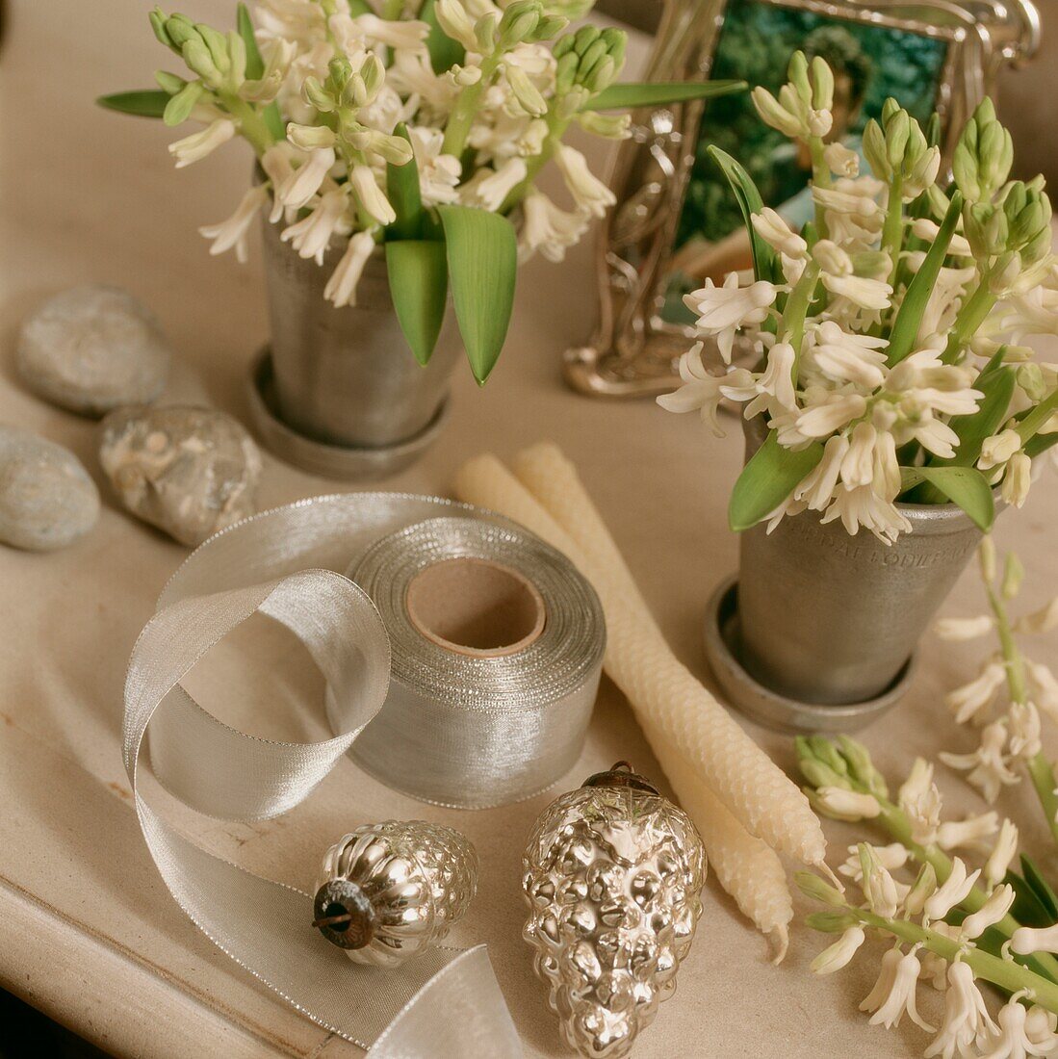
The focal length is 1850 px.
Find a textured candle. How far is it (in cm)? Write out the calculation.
Location: (659, 670)
Edges: (491, 457), (812, 861)
Span in the image = sqrt((812 - 491)^2 + (861 - 457)^2) = 516 px
Actual span ≈ 17.2 cm
Distance = focal length * actual span / span in the image = 1850 * 17.2 / 516 = 61.7 cm
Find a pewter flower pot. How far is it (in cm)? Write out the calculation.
Location: (842, 597)
Edges: (736, 650), (977, 529)
Span in the image = sqrt((977 - 736)^2 + (650 - 529)^2) = 270 px
Actual span ≈ 8.9 cm
Distance = focal length * actual span / span in the image = 1850 * 8.9 / 270 = 61.0 cm
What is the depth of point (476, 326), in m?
0.60
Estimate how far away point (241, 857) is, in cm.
58.2
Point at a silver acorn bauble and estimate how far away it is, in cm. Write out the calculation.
Location: (393, 890)
Edges: (319, 930), (472, 847)
Span in the image = sqrt((472 - 319)^2 + (930 - 847)^2) = 174 px
Actual span ≈ 5.1 cm
Distance = focal length * actual span / span in the image = 1850 * 5.1 / 174 = 54.2 cm
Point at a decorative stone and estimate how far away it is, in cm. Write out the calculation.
Location: (180, 468)
Edges: (104, 434), (252, 498)
Span in the image = sqrt((252 - 104)^2 + (498 - 434)^2) = 161 px
Actual span ≈ 5.8 cm
Distance = focal length * actual span / span in the image = 1850 * 5.8 / 161 = 66.6 cm
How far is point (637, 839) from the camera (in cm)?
54.1
